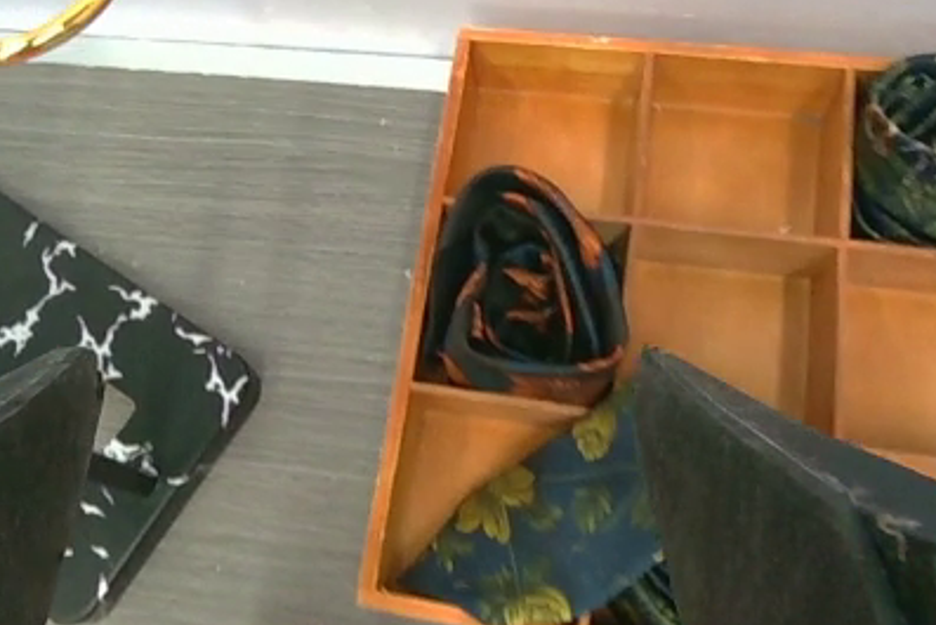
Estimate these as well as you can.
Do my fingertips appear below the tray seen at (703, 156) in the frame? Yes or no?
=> Yes
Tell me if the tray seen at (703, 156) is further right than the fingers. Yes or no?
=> Yes
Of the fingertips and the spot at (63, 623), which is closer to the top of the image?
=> The fingertips
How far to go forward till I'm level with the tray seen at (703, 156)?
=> 240 millimeters
